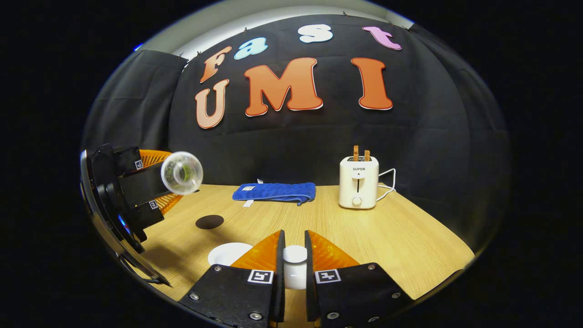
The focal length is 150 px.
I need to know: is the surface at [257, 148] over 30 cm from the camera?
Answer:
Yes.
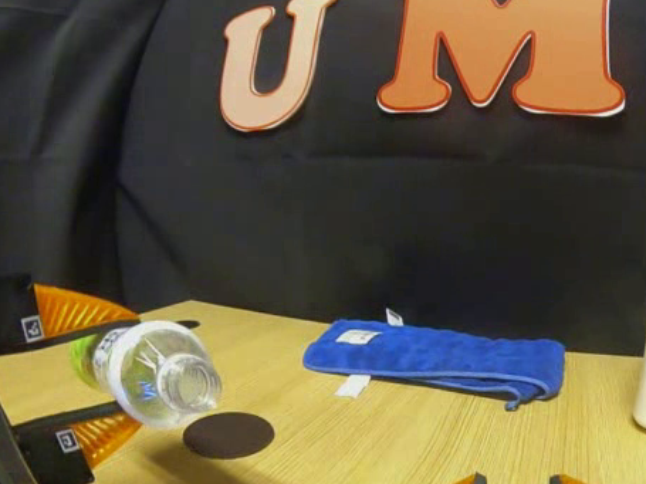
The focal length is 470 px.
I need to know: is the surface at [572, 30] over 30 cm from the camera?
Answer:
Yes.
